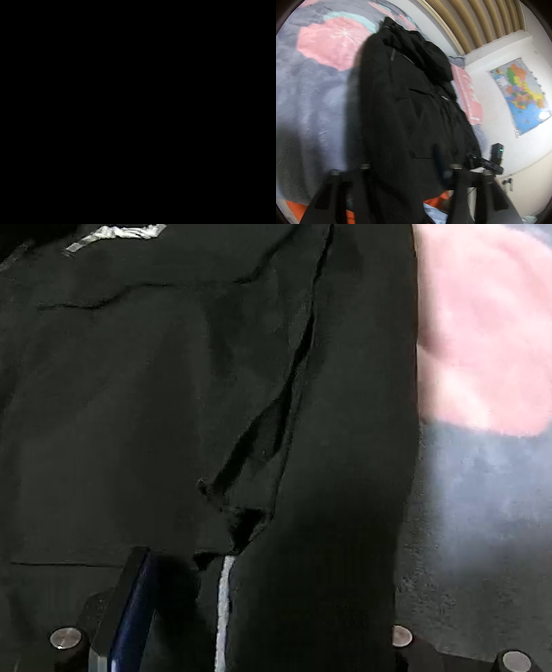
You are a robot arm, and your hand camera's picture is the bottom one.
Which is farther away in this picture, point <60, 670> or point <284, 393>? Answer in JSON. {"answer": "point <284, 393>"}
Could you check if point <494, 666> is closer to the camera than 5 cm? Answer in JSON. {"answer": false}
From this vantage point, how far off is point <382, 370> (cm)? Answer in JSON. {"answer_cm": 10.8}
